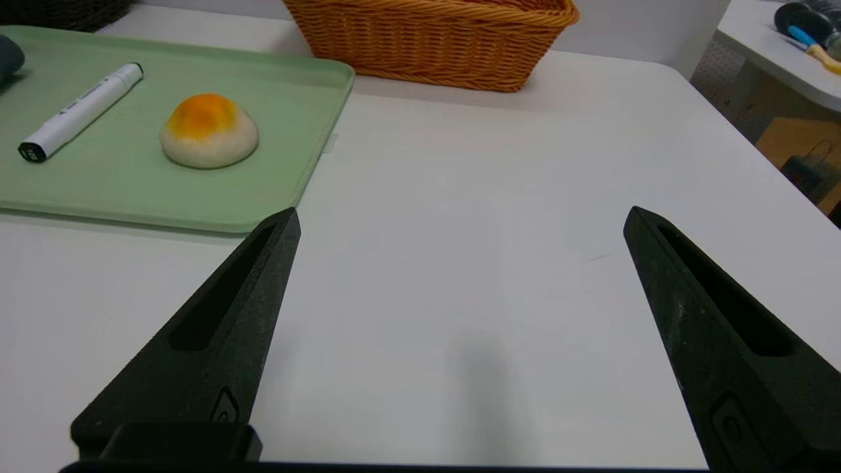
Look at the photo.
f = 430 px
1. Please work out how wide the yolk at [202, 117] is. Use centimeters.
About 4.2cm, judging by the image.
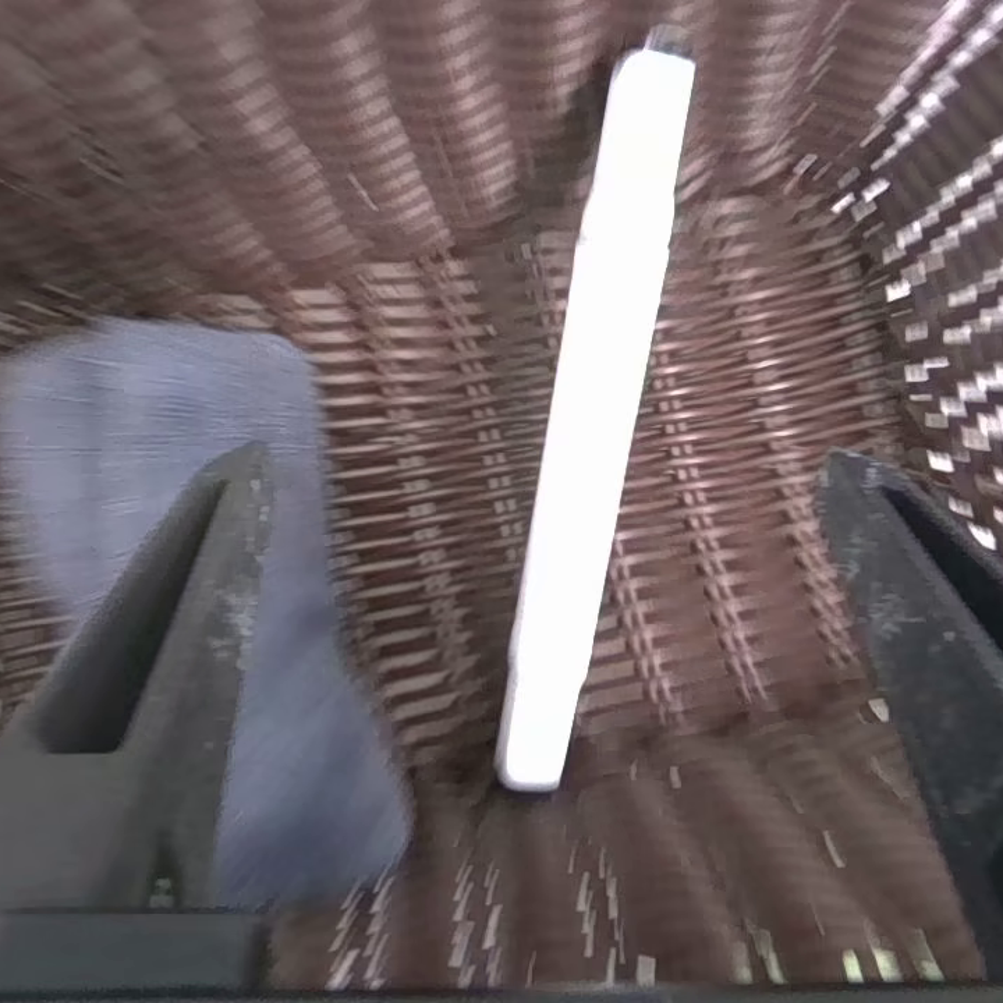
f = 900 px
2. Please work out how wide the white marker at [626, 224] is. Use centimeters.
About 1.7cm, judging by the image.
